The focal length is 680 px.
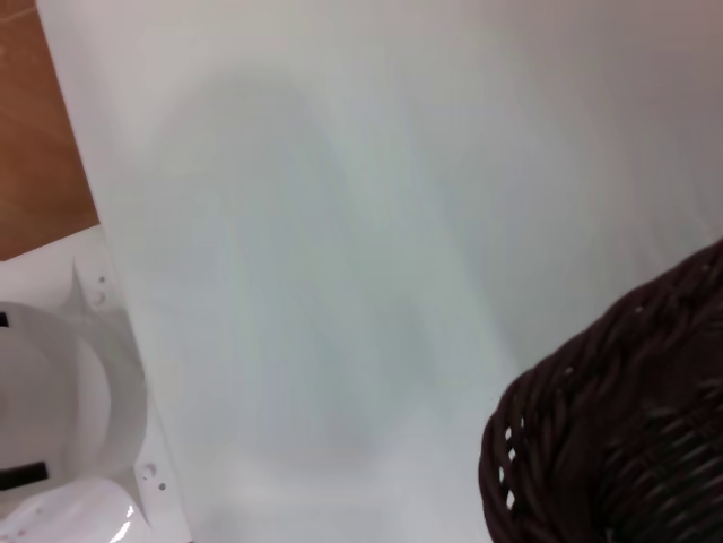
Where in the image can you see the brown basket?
[616, 442]

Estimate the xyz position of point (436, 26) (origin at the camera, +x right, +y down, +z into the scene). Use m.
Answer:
(0.029, -0.107, 0.300)

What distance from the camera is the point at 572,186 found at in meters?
0.283

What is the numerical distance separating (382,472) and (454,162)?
0.432 ft

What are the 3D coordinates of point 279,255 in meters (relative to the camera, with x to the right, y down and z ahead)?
(-0.039, -0.008, 0.294)

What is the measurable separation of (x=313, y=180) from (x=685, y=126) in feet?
0.507

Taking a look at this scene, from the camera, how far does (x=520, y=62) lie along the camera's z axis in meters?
0.293

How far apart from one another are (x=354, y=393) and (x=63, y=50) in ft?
0.683

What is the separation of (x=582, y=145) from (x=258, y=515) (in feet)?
0.662

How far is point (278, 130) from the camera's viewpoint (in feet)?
0.992

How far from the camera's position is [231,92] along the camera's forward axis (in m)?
0.308

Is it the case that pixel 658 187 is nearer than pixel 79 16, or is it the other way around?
pixel 658 187

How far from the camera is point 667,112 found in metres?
0.282

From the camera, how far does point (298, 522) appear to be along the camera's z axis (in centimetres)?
27.8

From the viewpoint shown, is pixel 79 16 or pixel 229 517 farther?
pixel 79 16

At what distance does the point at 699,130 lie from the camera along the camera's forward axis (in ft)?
0.918

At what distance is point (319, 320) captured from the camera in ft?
0.946
